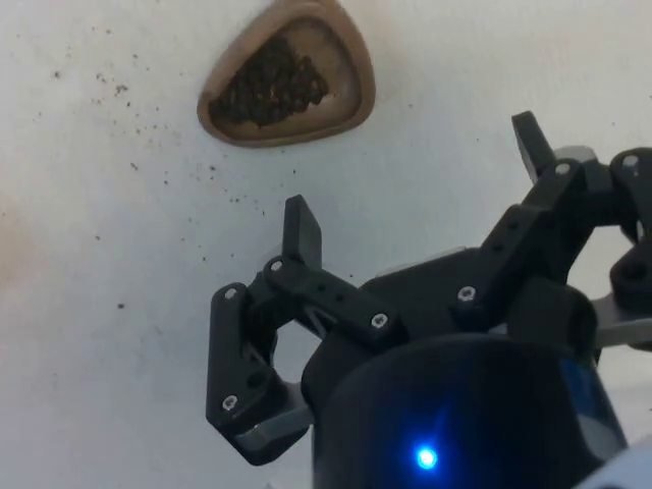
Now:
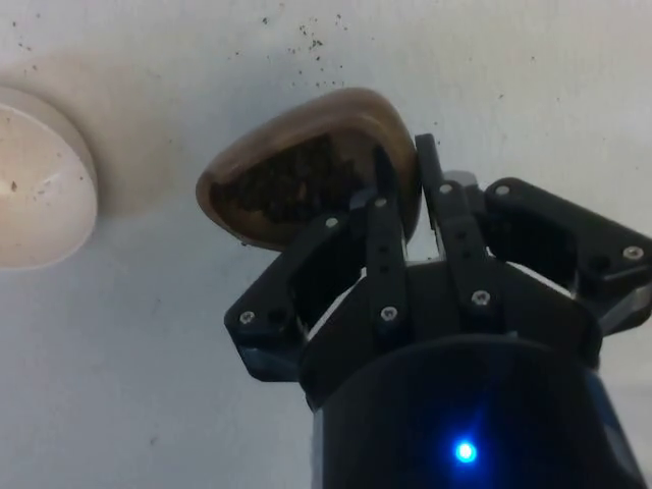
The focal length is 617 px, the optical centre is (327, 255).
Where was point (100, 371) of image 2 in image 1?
[21, 449]
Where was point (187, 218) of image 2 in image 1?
[52, 289]
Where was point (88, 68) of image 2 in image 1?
out of view
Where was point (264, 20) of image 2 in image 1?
[56, 79]
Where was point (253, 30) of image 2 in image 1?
[47, 90]
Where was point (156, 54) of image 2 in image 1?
out of view
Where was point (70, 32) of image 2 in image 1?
out of view
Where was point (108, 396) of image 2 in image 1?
[39, 471]
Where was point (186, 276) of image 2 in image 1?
[73, 346]
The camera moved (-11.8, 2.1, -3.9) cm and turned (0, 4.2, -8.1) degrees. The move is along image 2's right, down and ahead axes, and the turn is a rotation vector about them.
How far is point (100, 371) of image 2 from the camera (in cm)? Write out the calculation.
Same point in image 1: (21, 449)
Lens distortion: small
Without the rotation = (21, 449) rotated by (0, -4.2, 8.1) degrees = (-63, 407)
Parallax in x = -63 − 100 = -163 px
Pixels from centre = -63 − 327 = -390 px
Depth = (focal length × move right − pixels from centre × move ahead) ÷ parallax = (617 × (-11.8) − (-390) × (-3.9)) ÷ (-163) = (-7280.6 − 1521) ÷ (-163) = -8801.6 ÷ (-163) = 54.0 cm
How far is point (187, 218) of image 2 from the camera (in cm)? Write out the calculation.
Same point in image 1: (52, 289)
Lens distortion: small
Without the rotation = (52, 289) rotated by (0, -4.2, 8.1) degrees = (-6, 246)
Parallax in x = -6 − 187 = -193 px
Pixels from centre = -6 − 327 = -333 px
Depth = (focal length × move right − pixels from centre × move ahead) ÷ parallax = (617 × (-11.8) − (-333) × (-3.9)) ÷ (-193) = (-7280.6 − 1298.7) ÷ (-193) = -8579.3 ÷ (-193) = 44.5 cm
